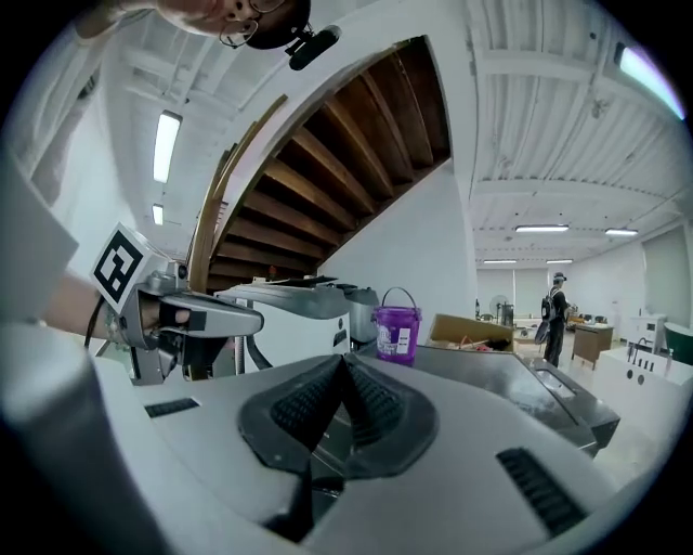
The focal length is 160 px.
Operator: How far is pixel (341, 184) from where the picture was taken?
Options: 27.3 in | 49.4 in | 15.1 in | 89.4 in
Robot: 49.4 in
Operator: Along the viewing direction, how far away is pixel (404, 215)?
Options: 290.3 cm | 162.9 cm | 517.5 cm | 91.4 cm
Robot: 162.9 cm
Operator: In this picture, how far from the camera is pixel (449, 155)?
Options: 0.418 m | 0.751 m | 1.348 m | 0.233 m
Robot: 1.348 m
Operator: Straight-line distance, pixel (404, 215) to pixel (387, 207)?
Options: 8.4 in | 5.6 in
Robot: 8.4 in
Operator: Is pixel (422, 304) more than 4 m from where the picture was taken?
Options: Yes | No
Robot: No
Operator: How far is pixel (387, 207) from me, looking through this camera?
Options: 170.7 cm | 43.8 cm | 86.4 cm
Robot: 170.7 cm
